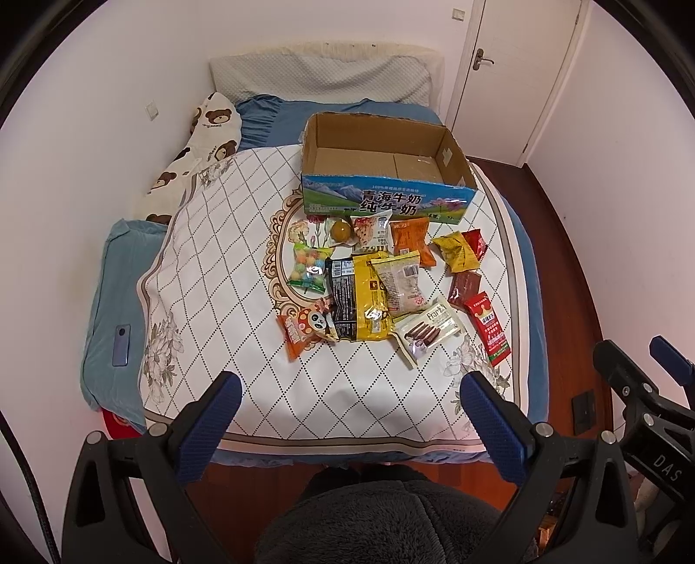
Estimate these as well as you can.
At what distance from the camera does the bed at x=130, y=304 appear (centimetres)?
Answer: About 70.0 cm from the camera.
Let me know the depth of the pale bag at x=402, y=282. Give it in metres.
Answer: It's about 0.463 m away.
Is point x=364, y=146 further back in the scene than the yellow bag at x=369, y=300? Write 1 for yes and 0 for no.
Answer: 1
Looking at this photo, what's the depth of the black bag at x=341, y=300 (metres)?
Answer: Maybe 0.467 m.
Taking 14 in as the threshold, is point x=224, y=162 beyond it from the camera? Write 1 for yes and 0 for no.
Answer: 1
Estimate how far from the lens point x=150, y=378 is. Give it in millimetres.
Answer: Point x=150, y=378 sits about 419 mm away.
